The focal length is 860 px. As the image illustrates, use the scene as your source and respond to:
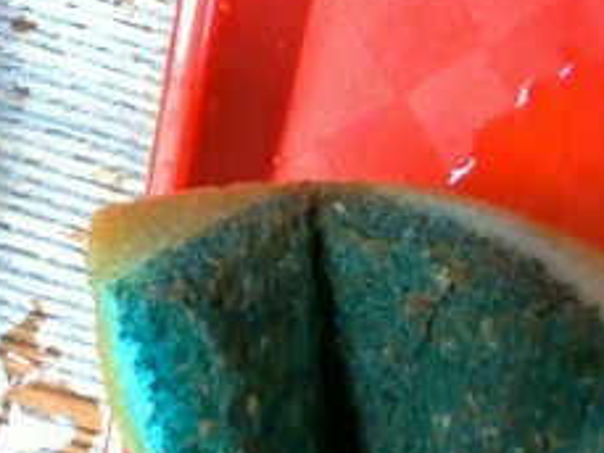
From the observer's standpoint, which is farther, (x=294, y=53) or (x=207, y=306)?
(x=294, y=53)

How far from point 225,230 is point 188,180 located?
38 mm

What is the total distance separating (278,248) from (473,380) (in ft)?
0.06

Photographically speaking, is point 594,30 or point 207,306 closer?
point 207,306

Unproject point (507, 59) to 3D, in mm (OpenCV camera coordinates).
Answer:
(27, -22, 112)

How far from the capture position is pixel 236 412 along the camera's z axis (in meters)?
0.07

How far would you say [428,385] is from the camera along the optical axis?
68 millimetres

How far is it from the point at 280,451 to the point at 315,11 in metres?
0.06

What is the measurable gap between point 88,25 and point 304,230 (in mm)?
59

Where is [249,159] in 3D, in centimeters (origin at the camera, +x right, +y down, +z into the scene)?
(-0.7, -0.9, 11.6)

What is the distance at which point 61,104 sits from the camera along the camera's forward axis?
0.400ft

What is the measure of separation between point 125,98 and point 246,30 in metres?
0.02

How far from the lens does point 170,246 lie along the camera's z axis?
0.242ft

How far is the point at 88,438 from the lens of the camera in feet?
0.45

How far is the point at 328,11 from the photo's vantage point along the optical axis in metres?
0.11

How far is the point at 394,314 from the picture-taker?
0.230ft

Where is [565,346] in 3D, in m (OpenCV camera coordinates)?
(0.021, 0.009, 0.066)

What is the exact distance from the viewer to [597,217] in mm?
117

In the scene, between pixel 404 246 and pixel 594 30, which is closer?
pixel 404 246

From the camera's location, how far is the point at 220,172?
4.49 inches
